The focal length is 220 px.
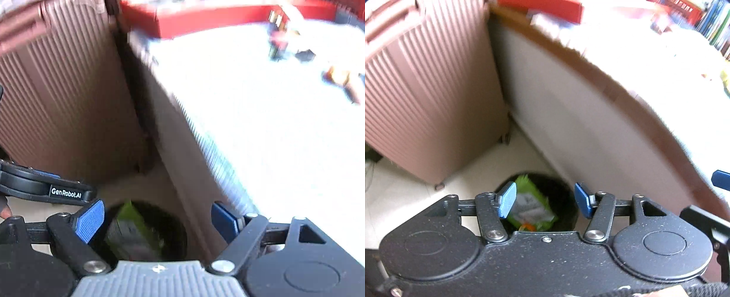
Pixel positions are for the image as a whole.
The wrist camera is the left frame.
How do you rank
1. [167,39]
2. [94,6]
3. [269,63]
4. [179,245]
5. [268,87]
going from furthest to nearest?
[179,245] → [94,6] → [167,39] → [269,63] → [268,87]

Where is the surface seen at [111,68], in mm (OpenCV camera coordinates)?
(-197, -231, 576)

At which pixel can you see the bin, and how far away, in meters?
(175, 235), 0.594 meters

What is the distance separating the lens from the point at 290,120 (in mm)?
194

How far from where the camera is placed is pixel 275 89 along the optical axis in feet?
0.74

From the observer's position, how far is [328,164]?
0.525ft

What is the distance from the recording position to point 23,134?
557 mm

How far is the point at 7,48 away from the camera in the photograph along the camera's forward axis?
36.7 centimetres

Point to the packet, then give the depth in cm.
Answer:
(130, 213), 56.1 cm

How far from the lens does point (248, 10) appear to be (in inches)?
12.76

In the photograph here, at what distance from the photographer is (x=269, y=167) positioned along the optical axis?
0.16 meters

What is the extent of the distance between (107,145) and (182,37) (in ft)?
1.83

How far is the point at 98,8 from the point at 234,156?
1.625 feet

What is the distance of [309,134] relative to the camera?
0.18 m

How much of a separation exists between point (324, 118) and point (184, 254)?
0.48 m

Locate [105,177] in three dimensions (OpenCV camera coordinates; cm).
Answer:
(-32.3, 12.4, 88.7)

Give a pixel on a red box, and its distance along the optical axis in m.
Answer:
(221, 15), 0.316 m

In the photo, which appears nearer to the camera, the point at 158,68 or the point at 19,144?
the point at 158,68

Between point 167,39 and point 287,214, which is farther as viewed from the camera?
point 167,39

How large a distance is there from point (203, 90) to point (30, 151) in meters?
0.65
